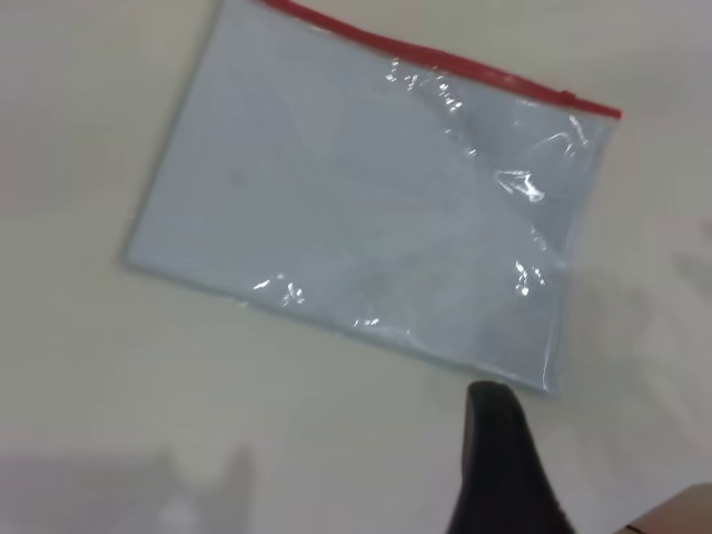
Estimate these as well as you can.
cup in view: NO.
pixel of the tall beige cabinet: No tall beige cabinet in view.
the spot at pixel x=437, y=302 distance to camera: 0.492 metres.
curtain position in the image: Not in this picture.
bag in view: YES.
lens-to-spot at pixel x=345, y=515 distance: 0.435 metres.
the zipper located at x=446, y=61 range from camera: 0.538 metres.
